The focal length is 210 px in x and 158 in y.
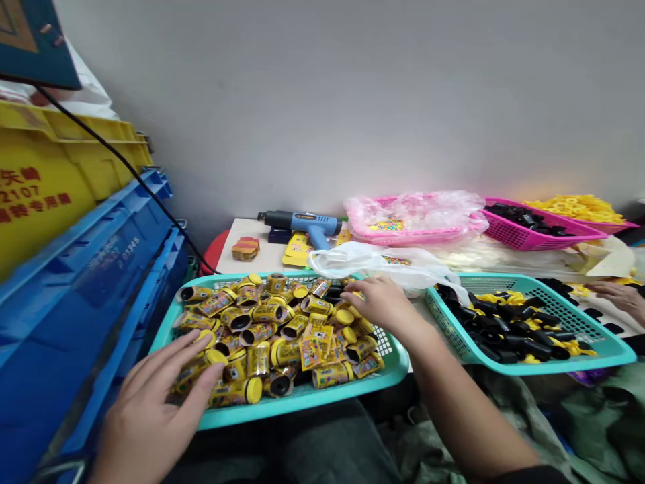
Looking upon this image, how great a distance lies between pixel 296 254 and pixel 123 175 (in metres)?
0.415

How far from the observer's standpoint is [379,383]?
27.7 cm

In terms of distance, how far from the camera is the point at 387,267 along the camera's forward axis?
0.409 meters

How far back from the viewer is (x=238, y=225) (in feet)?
2.339

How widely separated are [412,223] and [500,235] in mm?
257

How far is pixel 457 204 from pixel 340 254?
0.446 m

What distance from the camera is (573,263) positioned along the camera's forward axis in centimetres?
69.1

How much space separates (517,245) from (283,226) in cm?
67.9

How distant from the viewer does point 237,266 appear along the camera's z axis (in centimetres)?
54.4

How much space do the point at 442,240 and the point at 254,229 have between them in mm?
569

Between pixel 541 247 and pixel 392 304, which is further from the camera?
pixel 541 247

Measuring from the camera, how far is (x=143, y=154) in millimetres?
464

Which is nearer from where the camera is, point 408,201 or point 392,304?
point 392,304

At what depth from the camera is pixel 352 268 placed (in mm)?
461

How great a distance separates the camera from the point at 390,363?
1.051 ft

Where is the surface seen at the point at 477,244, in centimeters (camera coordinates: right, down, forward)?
(46.3, 0.8, 61.2)

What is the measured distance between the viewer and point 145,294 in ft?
1.472

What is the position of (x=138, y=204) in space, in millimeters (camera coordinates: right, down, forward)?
(-377, -103, 449)

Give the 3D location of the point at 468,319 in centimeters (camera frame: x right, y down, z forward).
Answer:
(31.1, 21.8, 43.5)

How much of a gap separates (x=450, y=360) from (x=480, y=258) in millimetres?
455
